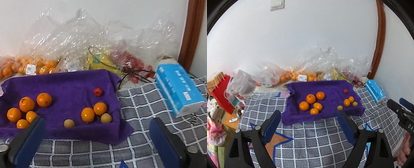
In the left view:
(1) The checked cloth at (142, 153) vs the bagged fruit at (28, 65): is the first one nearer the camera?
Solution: Yes.
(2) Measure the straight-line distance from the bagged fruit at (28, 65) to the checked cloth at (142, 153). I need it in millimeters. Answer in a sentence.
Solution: As the crow flies, the bagged fruit at (28, 65) to the checked cloth at (142, 153) is 469 millimeters.
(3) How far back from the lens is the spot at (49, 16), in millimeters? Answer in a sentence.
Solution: The distance between the lens and the spot at (49, 16) is 395 millimeters.
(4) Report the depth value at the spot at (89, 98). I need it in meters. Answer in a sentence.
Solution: Looking through the camera, the spot at (89, 98) is about 0.416 meters away.
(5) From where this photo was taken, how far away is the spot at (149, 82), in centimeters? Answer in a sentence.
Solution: In this image, the depth of the spot at (149, 82) is roughly 45.5 centimeters.
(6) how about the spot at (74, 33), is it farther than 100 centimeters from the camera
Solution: No.
